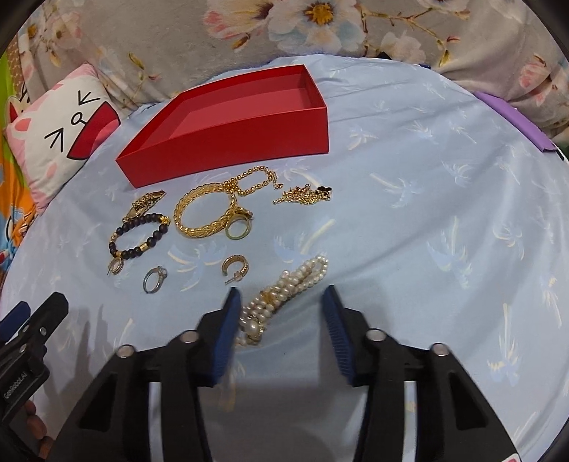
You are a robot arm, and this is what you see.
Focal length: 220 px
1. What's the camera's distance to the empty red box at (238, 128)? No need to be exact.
19 cm, roughly.
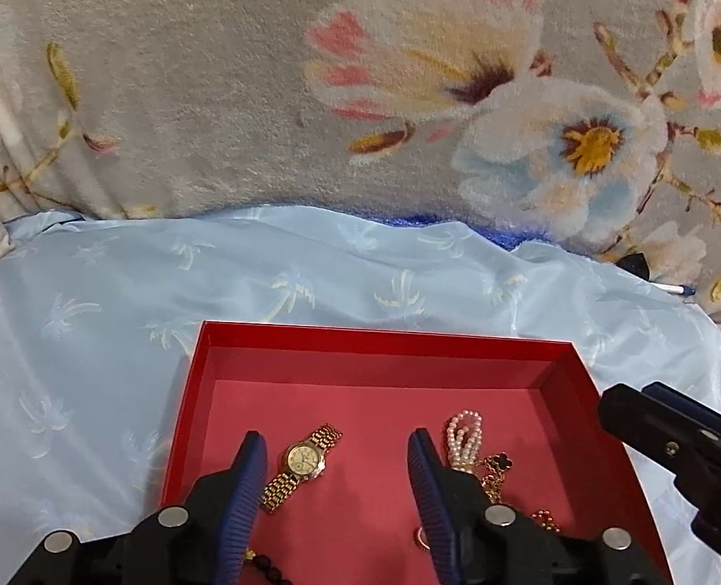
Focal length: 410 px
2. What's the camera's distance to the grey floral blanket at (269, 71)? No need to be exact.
28 cm, roughly.
